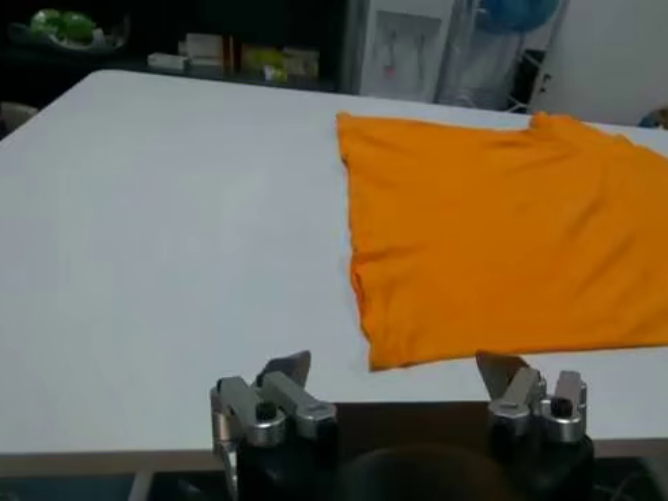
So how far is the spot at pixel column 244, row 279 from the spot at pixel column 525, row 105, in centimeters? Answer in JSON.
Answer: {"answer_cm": 181.3}
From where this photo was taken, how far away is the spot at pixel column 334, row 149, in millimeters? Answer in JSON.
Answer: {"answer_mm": 570}
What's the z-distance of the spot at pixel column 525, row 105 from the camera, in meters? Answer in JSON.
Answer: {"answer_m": 1.816}
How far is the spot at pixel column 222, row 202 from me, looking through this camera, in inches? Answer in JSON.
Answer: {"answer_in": 17.8}
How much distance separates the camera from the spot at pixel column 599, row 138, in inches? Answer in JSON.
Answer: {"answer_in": 26.9}
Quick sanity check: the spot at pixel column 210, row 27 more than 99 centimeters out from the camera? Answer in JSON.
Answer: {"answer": true}
